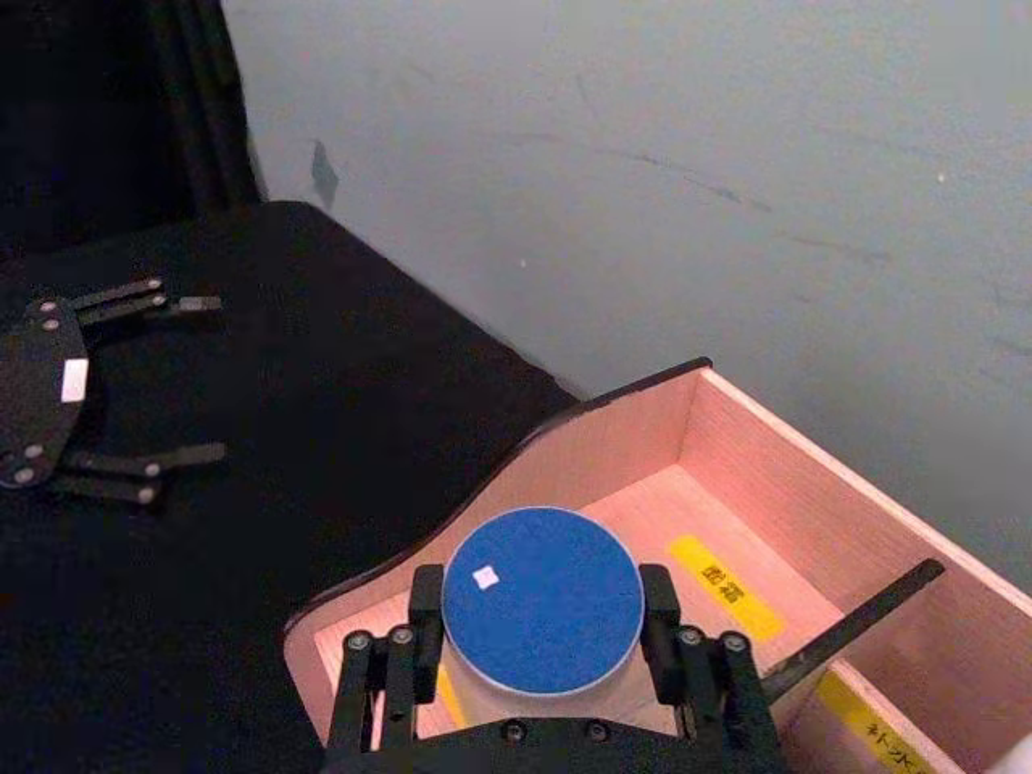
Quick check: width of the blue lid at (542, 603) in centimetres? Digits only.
4.6
